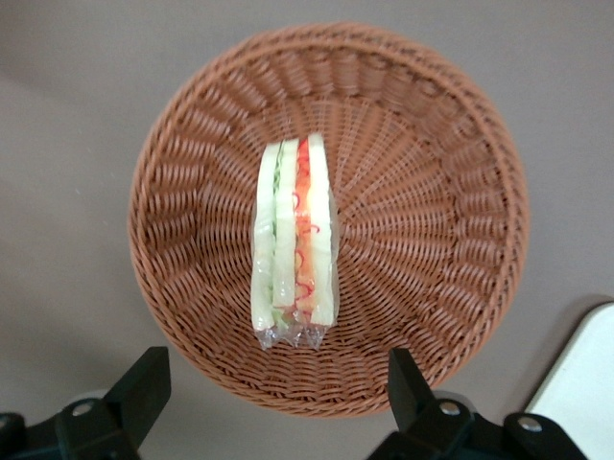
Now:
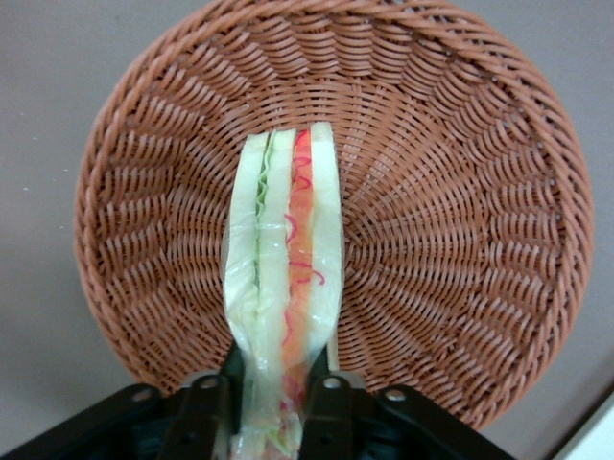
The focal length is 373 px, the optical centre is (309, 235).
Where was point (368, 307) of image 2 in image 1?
[363, 277]
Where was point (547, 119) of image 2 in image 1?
[486, 118]
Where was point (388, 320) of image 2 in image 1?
[379, 289]
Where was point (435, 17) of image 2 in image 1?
[401, 50]
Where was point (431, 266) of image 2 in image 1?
[411, 241]
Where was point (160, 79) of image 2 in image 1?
[202, 96]
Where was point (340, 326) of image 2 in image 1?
[341, 294]
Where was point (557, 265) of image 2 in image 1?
[504, 228]
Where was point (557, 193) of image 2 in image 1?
[499, 172]
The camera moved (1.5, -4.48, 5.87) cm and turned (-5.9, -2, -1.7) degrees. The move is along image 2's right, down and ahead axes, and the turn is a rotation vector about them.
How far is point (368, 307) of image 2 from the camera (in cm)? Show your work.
In image 1: (363, 277)
Lens distortion: small
Corrected for the turn = (363, 277) rotated by (5.9, 2, 1.7) degrees = (375, 240)
Disparity in y = 240 − 307 = -67 px
Pixels from centre = 240 − 235 = 5 px
Depth = (focal length × move down − pixels from centre × move ahead) / disparity = (373 × (-4.48) − 5 × 5.87) / (-67) = (-1671.04 − 29.35) / (-67) = -1700.39 / (-67) = 25.4 cm
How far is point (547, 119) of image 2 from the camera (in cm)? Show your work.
In image 1: (486, 118)
Lens distortion: small
Corrected for the turn = (486, 118) rotated by (5.9, 2, 1.7) degrees = (514, 78)
Disparity in y = 78 − 119 = -41 px
Pixels from centre = 78 − 235 = -157 px
Depth = (focal length × move down − pixels from centre × move ahead) / disparity = (373 × (-4.48) − (-157) × 5.87) / (-41) = (-1671.04 − (-921.59)) / (-41) = -749.45 / (-41) = 18.3 cm
